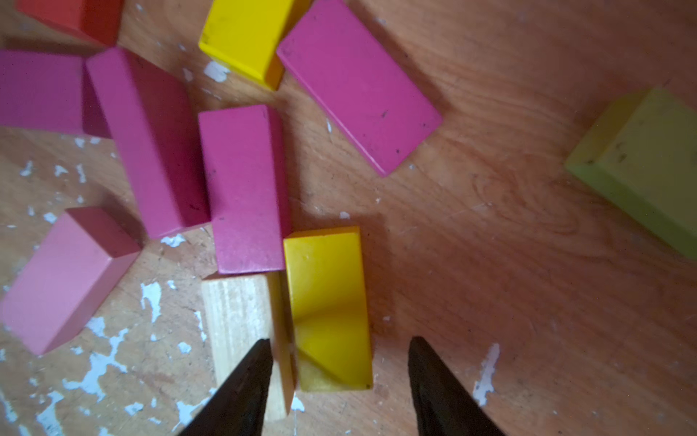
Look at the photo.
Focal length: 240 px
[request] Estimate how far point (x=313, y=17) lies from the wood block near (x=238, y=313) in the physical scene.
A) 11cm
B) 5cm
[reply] A
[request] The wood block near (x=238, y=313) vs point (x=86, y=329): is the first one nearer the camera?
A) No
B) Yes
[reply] B
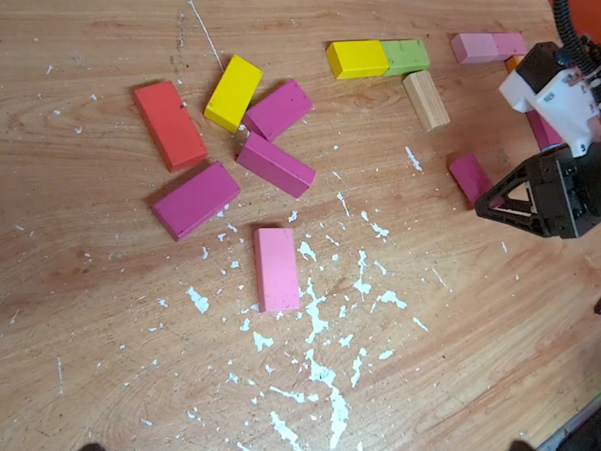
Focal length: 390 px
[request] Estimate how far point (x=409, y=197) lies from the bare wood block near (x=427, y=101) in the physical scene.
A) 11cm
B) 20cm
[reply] A
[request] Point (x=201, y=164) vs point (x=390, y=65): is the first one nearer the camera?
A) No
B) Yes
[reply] B
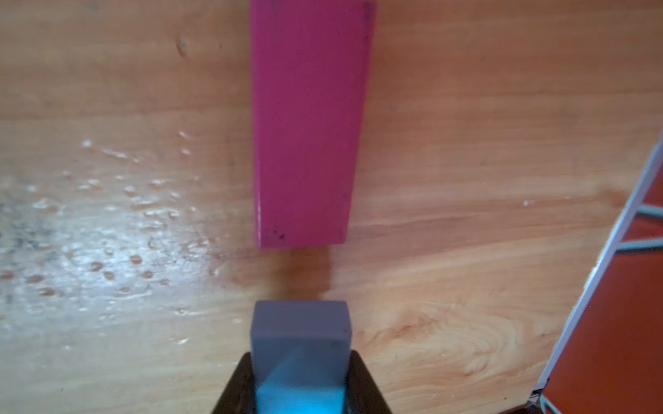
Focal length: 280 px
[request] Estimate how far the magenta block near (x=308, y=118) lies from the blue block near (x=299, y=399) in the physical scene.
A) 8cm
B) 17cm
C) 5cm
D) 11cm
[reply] A
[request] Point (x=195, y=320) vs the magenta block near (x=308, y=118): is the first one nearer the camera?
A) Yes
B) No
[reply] B
